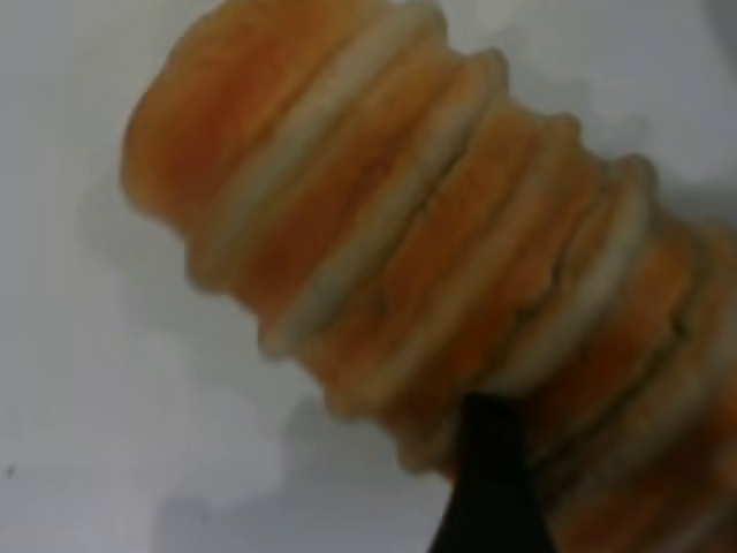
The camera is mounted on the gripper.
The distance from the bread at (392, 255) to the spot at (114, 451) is 8.0cm.
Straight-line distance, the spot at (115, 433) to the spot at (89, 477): 1.1cm.
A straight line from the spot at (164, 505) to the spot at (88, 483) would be 1.6cm long.
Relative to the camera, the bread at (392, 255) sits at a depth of 10.6cm.
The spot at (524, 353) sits 10.6cm from the camera.
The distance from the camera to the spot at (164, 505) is 14.8cm.
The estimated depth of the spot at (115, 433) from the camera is 14.7cm.
